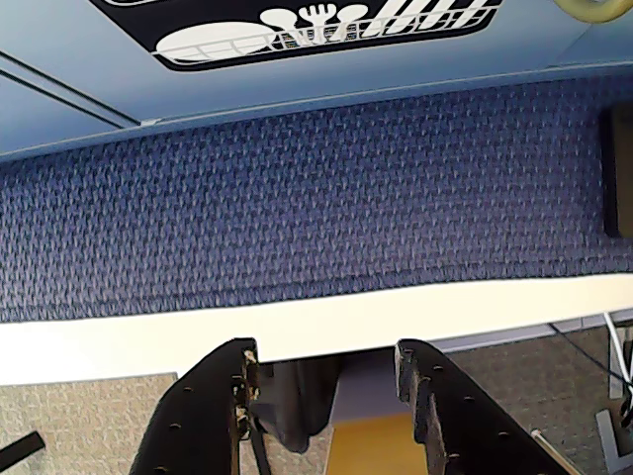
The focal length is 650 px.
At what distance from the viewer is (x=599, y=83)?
0.291 metres
